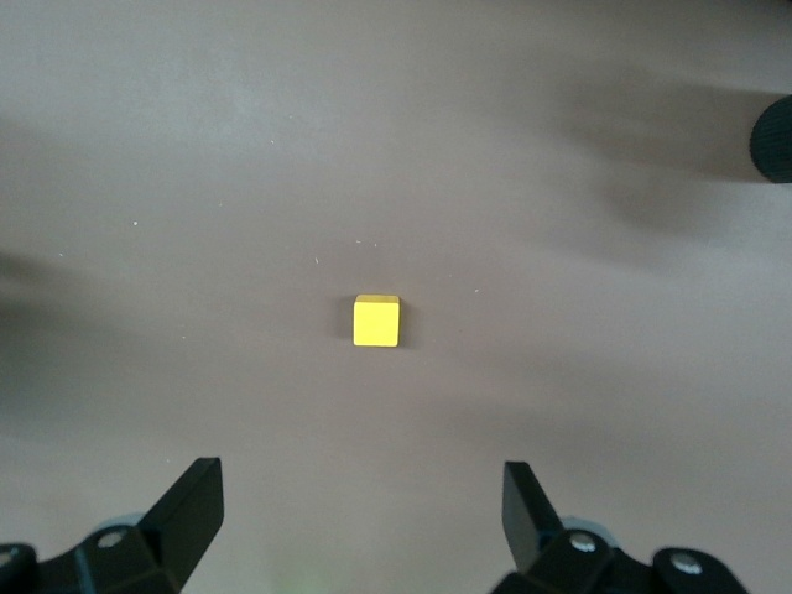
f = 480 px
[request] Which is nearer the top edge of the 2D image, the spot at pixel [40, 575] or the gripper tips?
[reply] the gripper tips
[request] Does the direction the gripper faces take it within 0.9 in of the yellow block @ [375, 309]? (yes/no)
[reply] yes
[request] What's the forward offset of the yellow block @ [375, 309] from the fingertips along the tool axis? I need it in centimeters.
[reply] approximately 36.8 cm
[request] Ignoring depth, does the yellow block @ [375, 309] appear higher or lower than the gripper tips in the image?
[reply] higher
